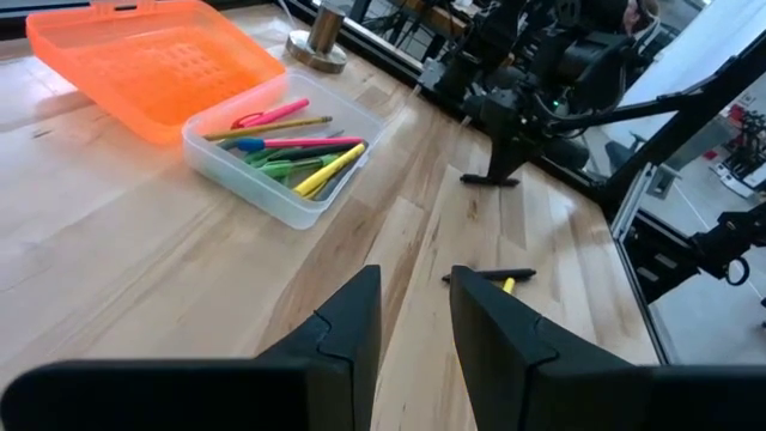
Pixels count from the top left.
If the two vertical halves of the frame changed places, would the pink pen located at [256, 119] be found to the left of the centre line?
no
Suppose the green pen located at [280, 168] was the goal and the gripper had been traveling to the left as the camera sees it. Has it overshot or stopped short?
stopped short
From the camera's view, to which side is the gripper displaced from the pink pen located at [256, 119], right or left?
right
